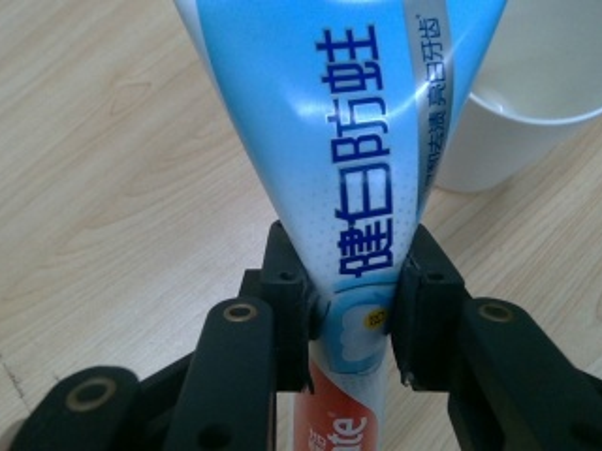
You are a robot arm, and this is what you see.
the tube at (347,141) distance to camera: 0.07 m
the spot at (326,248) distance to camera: 0.08 m
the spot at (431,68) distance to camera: 0.07 m
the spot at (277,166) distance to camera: 0.08 m
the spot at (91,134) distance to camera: 0.26 m
